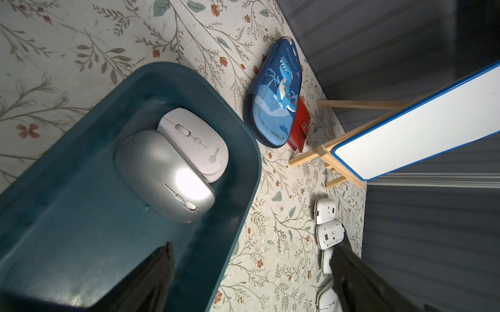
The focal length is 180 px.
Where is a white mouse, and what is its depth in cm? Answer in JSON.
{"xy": [194, 143], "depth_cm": 20.4}
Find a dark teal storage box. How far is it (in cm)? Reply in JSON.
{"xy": [68, 216], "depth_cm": 14.9}
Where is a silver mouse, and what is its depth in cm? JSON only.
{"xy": [164, 175], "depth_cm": 17.0}
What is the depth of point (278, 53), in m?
0.32
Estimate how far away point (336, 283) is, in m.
0.09
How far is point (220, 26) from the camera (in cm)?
28.0
